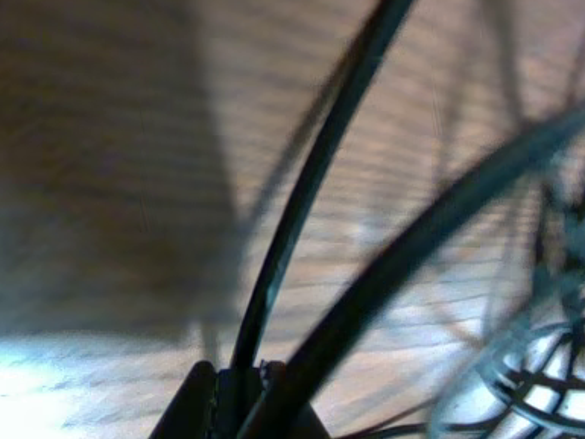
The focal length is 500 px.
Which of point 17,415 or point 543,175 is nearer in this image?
point 17,415

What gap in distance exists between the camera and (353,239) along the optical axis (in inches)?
4.81

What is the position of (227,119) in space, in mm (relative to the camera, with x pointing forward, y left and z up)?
(81, 11, 17)

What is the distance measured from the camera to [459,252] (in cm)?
16.1

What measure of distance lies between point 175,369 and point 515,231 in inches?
5.16

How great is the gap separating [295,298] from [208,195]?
43 millimetres

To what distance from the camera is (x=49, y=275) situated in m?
0.074

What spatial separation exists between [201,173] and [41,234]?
27mm

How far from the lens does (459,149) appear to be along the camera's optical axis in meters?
0.133

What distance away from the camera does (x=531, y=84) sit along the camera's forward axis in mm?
139

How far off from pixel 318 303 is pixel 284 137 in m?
0.051

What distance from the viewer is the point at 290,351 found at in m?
0.128

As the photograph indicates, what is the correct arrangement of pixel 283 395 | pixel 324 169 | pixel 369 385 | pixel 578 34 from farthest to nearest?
1. pixel 369 385
2. pixel 578 34
3. pixel 324 169
4. pixel 283 395

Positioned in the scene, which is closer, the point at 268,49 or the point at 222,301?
the point at 268,49

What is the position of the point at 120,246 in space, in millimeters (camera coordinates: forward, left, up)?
(80, 29, -5)

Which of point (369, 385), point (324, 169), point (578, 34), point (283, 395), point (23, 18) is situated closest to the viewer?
point (23, 18)

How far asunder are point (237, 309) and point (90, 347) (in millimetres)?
33

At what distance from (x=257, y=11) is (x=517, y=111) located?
0.095 m

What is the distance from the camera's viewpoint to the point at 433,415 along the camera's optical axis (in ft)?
0.733

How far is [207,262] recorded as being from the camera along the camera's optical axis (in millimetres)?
95

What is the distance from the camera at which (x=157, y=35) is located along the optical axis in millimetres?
66

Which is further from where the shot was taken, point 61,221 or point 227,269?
point 227,269

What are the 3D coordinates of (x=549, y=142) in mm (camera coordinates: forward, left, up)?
(163, -80, 24)
